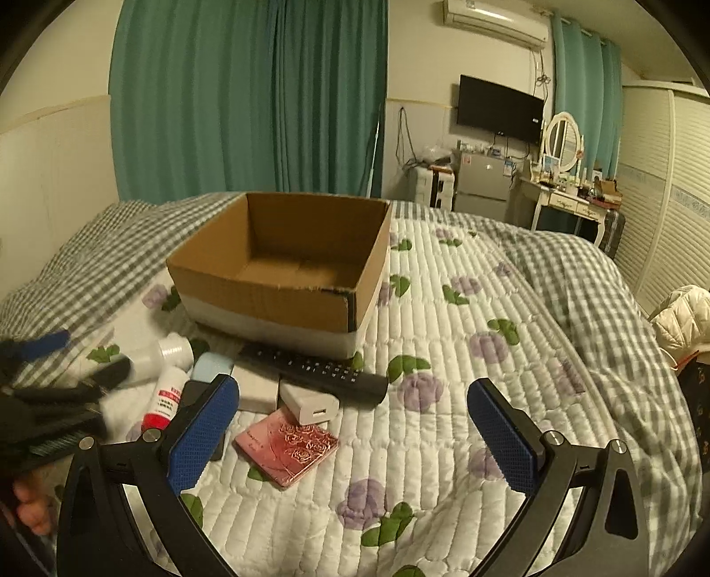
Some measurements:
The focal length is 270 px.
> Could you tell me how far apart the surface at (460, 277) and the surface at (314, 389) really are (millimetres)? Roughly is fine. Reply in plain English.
I get 272mm.
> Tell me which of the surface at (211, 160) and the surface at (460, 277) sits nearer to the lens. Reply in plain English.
I'd say the surface at (460, 277).
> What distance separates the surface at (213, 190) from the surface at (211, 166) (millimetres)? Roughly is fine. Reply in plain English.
About 148mm, straight-line.
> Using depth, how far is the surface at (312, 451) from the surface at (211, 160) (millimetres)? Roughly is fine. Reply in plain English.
1628mm or so.
